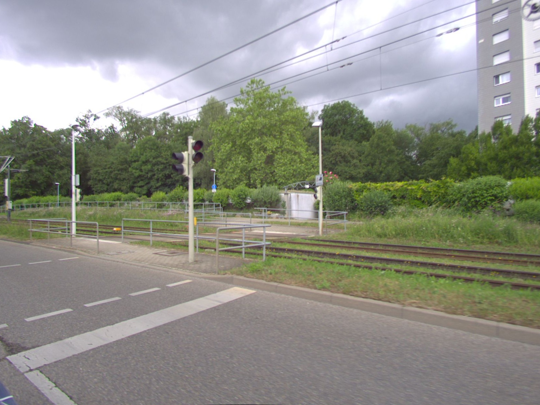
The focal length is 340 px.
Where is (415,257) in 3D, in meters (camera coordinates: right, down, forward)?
(4.24, 1.56, 10.24)

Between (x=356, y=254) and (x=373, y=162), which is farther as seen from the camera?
(x=373, y=162)

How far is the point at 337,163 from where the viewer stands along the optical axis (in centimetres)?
6147

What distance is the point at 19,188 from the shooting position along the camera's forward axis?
60774mm

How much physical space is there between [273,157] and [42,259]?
41613mm

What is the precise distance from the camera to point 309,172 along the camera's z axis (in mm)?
48968

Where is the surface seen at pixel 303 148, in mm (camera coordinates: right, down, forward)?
(4804, -7701, 50098)

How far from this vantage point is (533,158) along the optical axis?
32613 millimetres

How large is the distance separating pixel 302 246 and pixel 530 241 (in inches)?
298

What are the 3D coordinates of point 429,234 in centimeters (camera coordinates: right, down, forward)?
(629, 123, 1391)

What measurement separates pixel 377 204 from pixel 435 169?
62.6m

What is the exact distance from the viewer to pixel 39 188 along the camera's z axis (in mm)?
63575

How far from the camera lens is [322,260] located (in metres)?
10.3

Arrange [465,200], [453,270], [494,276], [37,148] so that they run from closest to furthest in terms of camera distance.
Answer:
[494,276], [453,270], [465,200], [37,148]

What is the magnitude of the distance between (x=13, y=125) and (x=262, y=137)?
50.8 metres

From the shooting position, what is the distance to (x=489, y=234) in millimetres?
12688

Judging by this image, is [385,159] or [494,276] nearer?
[494,276]

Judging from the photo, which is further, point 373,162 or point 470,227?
point 373,162

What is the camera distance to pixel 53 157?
2842 inches

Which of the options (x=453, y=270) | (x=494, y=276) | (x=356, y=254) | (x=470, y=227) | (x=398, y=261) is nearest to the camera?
(x=494, y=276)

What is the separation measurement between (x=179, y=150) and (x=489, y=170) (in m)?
56.8

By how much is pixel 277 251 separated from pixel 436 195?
1262 centimetres

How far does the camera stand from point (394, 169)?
223ft
